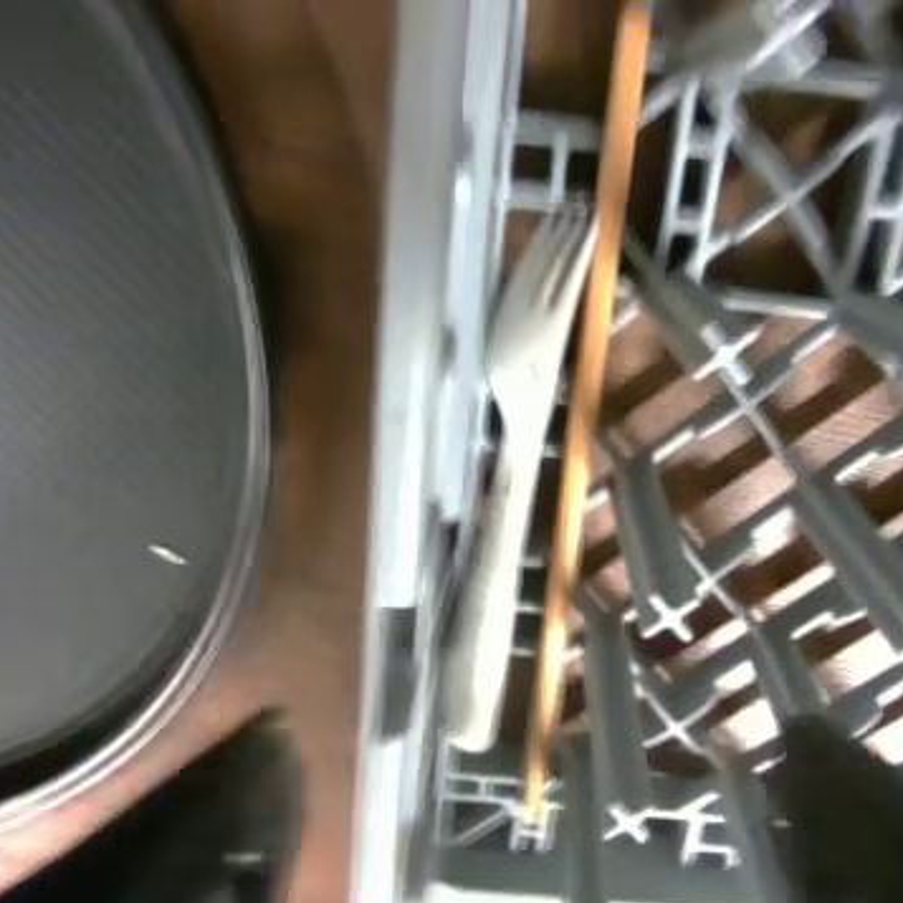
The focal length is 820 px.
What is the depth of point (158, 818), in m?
0.07
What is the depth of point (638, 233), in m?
0.22
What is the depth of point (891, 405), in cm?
24.0
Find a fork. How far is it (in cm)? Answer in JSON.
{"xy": [522, 431], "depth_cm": 22.1}
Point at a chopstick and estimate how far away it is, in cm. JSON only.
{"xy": [583, 380], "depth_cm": 21.9}
